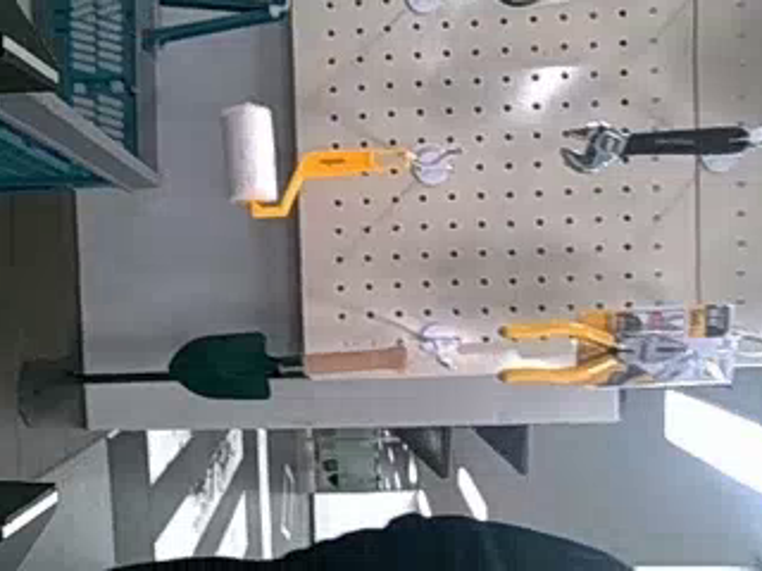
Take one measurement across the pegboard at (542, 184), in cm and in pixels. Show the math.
Physical span ≈ 38.6 cm
Edge pixels: (309, 189), (695, 181)
Apparent span = √((695 − 309)² + (189 − 181)²) = 386 px
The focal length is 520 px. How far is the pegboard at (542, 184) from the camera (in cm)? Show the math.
Distance from the camera = focal length × physical span ÷ apparent span = 520 × 38.6 ÷ 386 = 52.0 cm
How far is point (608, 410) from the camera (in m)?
0.551
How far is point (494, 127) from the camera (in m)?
0.518
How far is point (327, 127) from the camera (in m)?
0.528
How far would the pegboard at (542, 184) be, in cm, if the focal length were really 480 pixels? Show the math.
Distance from the camera = focal length × physical span ÷ apparent span = 480 × 38.6 ÷ 386 = 48.0 cm
